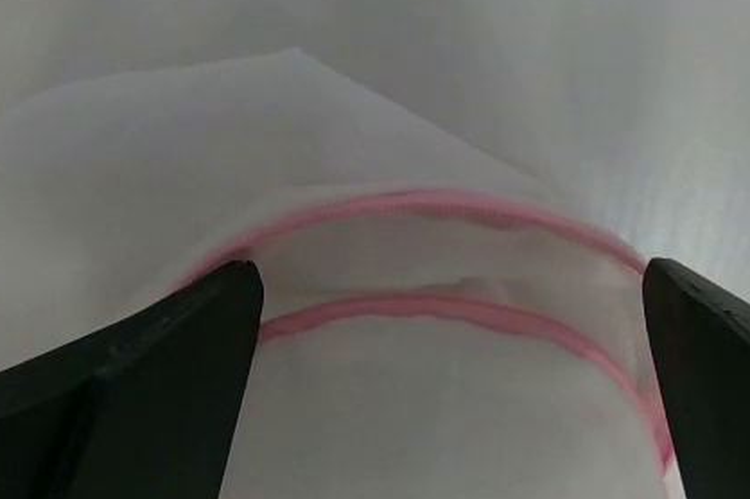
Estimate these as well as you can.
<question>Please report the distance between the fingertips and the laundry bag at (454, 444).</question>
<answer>Roughly 2.1in</answer>
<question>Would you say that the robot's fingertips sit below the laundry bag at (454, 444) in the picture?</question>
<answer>No</answer>
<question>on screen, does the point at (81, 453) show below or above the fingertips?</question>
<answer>Below</answer>
